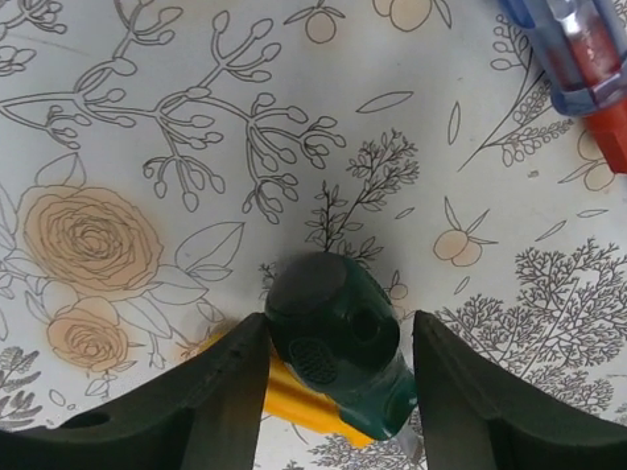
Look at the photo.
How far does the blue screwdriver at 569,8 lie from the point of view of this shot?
9.8 cm

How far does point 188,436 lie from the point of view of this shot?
7.4 cm

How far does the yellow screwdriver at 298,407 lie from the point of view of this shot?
15.8 cm

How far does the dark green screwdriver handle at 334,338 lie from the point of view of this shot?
13.0 cm

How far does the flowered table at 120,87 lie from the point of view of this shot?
12.9 cm

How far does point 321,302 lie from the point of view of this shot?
13.0 cm

